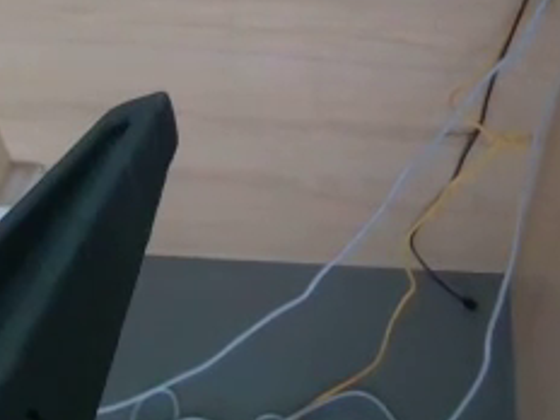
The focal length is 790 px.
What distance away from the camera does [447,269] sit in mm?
1326

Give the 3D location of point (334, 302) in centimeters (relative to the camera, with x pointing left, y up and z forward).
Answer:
(-9.2, -14.6, 131.7)

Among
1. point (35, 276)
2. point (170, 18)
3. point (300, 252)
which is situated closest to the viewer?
point (35, 276)

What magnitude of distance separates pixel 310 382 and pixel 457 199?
13.65 inches

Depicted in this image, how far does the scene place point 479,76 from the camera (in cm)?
101.4

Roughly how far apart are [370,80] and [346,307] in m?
0.413

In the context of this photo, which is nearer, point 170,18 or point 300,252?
point 170,18

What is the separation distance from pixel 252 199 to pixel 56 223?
3.809 feet

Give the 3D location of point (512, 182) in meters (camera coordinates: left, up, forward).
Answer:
(-0.335, 0.038, 1.142)

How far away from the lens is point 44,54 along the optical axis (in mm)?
1110

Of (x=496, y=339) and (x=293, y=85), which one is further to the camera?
(x=496, y=339)

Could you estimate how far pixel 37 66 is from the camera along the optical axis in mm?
1127

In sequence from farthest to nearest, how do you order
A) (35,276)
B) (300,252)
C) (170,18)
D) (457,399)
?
(300,252) → (457,399) → (170,18) → (35,276)

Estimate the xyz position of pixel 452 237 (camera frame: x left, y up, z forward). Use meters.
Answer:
(-0.271, -0.044, 1.260)

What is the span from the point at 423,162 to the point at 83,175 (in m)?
1.060

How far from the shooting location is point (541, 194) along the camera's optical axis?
1081 mm

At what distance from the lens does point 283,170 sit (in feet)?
3.967

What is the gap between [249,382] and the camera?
1258 millimetres

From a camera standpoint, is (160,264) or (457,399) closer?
(457,399)

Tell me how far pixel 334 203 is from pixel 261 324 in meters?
0.219

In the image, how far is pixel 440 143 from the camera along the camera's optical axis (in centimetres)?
111.3

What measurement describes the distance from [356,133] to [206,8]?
0.876 ft

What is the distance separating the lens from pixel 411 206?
1.228 meters
